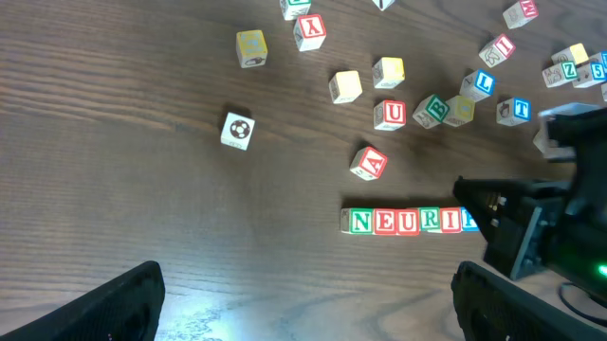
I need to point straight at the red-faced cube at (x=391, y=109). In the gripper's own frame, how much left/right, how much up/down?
Right 10.8 centimetres / down 2.9 centimetres
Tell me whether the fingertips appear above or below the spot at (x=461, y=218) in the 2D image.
Below
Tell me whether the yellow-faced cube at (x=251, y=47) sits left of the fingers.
Yep
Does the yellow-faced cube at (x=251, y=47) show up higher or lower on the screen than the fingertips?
Higher
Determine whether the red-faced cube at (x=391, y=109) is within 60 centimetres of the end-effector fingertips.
Yep
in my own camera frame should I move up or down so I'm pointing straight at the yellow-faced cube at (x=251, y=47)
Up
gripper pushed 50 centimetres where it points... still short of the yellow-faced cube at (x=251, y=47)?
Nope
